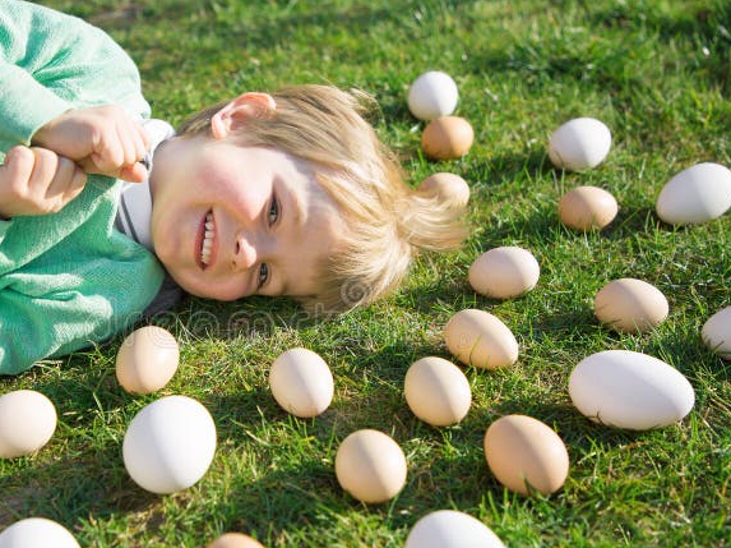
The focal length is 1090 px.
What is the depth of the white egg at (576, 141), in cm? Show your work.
Edges: (548, 144), (612, 144)
Physical span ≈ 6.0 cm
Apparent span = 612 − 548 = 64 px
Distance = focal length × physical span ÷ apparent span = 1090 × 6.0 ÷ 64 = 102.2 cm
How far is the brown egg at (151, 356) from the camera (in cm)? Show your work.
Edges: (147, 326), (147, 394)
Physical span ≈ 4.8 cm
Apparent span = 394 − 326 = 68 px
Distance = focal length × physical span ÷ apparent span = 1090 × 4.8 ÷ 68 = 76.9 cm
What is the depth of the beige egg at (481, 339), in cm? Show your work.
Edges: (443, 339), (516, 339)
Physical span ≈ 5.3 cm
Apparent span = 516 − 443 = 73 px
Distance = focal length × physical span ÷ apparent span = 1090 × 5.3 ÷ 73 = 79.1 cm
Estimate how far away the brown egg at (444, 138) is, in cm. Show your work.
Edges: (420, 137), (474, 137)
Physical span ≈ 5.2 cm
Apparent span = 474 − 420 = 54 px
Distance = focal length × physical span ÷ apparent span = 1090 × 5.2 ÷ 54 = 105.0 cm
